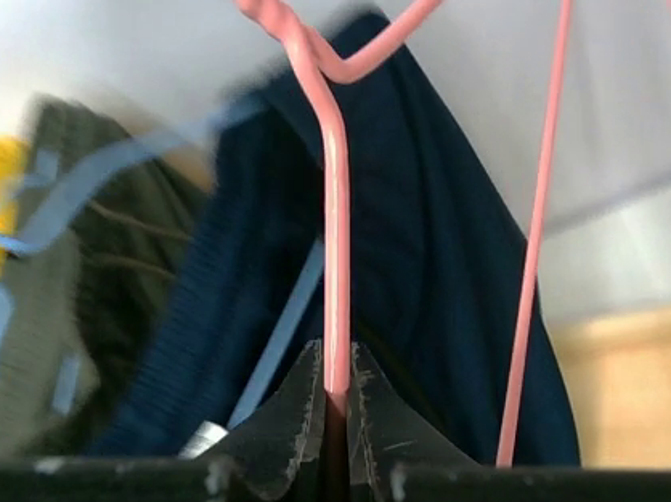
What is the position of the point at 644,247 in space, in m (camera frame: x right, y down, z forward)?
(0.312, -0.004, 0.622)

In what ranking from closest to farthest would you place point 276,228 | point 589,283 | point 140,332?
1. point 276,228
2. point 140,332
3. point 589,283

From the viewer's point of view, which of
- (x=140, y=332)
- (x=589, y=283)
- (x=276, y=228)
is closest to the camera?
(x=276, y=228)

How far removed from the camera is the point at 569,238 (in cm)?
66.8

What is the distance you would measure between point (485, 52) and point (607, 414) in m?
0.33

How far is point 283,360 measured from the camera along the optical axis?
11.36 inches

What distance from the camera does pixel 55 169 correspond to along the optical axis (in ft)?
1.30

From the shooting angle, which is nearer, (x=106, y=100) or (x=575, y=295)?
(x=106, y=100)

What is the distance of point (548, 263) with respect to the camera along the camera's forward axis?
67.0 cm

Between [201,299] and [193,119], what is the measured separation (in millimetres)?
236

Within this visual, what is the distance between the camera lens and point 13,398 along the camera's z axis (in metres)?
0.34

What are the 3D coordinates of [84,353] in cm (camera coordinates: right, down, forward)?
(-14.5, 5.9, 35.7)

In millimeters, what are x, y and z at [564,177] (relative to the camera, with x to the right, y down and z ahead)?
(214, -70, 585)

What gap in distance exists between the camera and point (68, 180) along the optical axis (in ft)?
1.30

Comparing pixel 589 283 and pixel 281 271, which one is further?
pixel 589 283

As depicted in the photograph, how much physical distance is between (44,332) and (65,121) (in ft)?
0.48

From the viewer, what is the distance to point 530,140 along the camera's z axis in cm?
54.9

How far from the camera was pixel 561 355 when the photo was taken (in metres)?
0.58

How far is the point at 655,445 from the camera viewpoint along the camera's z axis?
0.52m

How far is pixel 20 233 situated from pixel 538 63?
385 mm

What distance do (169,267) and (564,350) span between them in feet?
1.24

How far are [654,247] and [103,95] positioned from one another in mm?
524

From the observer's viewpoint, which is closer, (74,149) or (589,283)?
(74,149)
